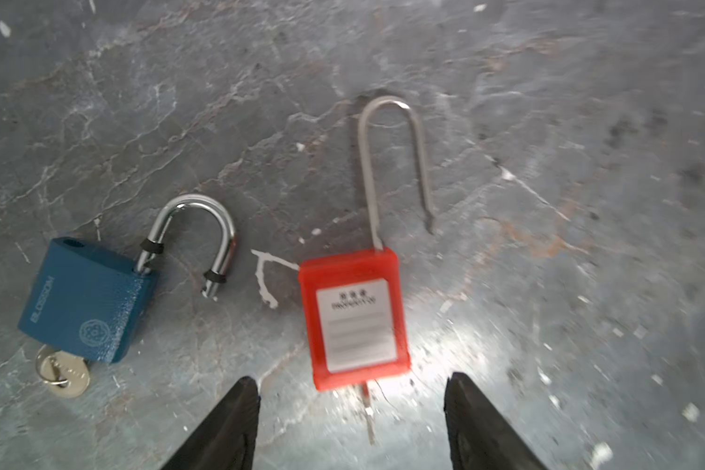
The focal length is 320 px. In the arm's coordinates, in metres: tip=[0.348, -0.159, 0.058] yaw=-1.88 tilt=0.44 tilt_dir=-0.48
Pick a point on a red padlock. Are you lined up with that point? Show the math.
Red padlock: pixel (351, 292)
Spot straight below the gripper: (344, 359)
Gap right in the image ~ 0.003 m
Gap up in the image ~ 0.024 m
Image right, in the arm's axes = (cos(yaw), sin(yaw)) = (cos(-1.88), sin(-1.88)) = (-0.304, -0.953)
Image up, in the arm's axes = (-sin(yaw), cos(yaw)) = (0.953, -0.304)
Move = gap right * image right + gap up * image up = 0.003 * (-0.304, -0.953) + 0.024 * (0.953, -0.304) = (0.022, -0.010) m
New position = tip + move = (0.348, -0.159) + (0.022, -0.010) = (0.370, -0.169) m
Length of the move = sqrt(0.022**2 + (-0.010)**2) = 0.024 m
Lined up (within 0.02 m)? 0.024 >= 0.02, so no
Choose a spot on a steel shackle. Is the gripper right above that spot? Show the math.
Steel shackle: pixel (189, 201)
Spot straight below the gripper: (344, 359)
Gap right in the image ~ -0.059 m
Gap up in the image ~ 0.058 m
Image right, in the arm's axes = (cos(yaw), sin(yaw)) = (cos(-1.88), sin(-1.88)) = (-0.304, -0.953)
Image up, in the arm's axes = (-sin(yaw), cos(yaw)) = (0.953, -0.304)
Move = gap right * image right + gap up * image up = -0.059 * (-0.304, -0.953) + 0.058 * (0.953, -0.304) = (0.073, 0.039) m
New position = tip + move = (0.348, -0.159) + (0.073, 0.039) = (0.421, -0.120) m
Length of the move = sqrt(0.073**2 + 0.039**2) = 0.083 m
Lined up (within 0.02 m)? 0.083 >= 0.02, so no
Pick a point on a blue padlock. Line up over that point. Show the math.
Blue padlock: pixel (92, 290)
Spot straight below the gripper: (344, 359)
Gap right in the image ~ -0.092 m
Gap up in the image ~ 0.026 m
Image right, in the arm's axes = (cos(yaw), sin(yaw)) = (cos(-1.88), sin(-1.88)) = (-0.304, -0.953)
Image up, in the arm's axes = (-sin(yaw), cos(yaw)) = (0.953, -0.304)
Move = gap right * image right + gap up * image up = -0.092 * (-0.304, -0.953) + 0.026 * (0.953, -0.304) = (0.053, 0.080) m
New position = tip + move = (0.348, -0.159) + (0.053, 0.080) = (0.401, -0.079) m
Length of the move = sqrt(0.053**2 + 0.080**2) = 0.096 m
Lined up to begin with (within 0.02 m)? 0.096 >= 0.02, so no
